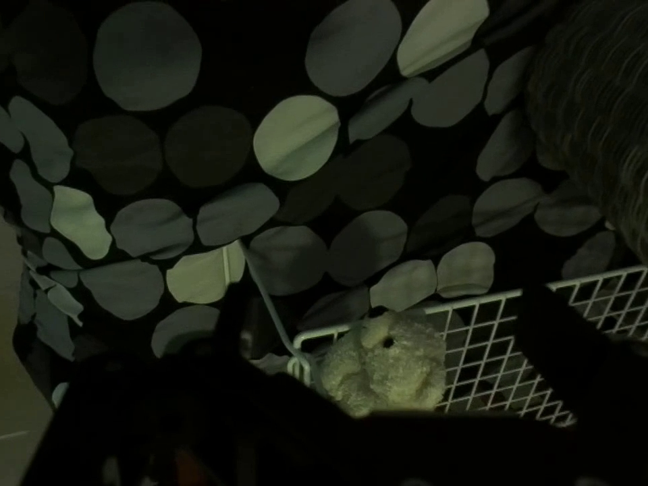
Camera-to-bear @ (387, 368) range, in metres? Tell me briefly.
About 0.359 metres from the camera.

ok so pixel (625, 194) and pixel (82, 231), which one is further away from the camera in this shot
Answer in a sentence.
Pixel (82, 231) is further away.

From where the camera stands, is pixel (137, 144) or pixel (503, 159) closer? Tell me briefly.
Should be pixel (137, 144).

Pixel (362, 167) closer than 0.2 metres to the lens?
No

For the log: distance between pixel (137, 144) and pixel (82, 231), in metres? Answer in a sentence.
I get 0.124 metres.

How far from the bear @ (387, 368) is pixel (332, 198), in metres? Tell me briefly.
Around 0.202 metres.

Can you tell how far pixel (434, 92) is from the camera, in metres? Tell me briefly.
Depth: 0.478 metres.

